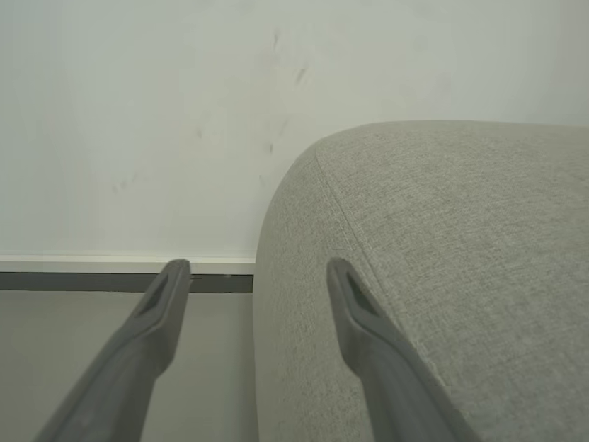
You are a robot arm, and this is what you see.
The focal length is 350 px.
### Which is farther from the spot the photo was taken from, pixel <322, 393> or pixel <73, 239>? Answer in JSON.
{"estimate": "pixel <73, 239>"}

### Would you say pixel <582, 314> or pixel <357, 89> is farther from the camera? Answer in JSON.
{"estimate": "pixel <357, 89>"}

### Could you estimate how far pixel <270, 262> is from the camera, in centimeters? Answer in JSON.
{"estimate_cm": 25.8}

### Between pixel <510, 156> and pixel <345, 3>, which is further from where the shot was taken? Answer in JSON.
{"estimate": "pixel <345, 3>"}

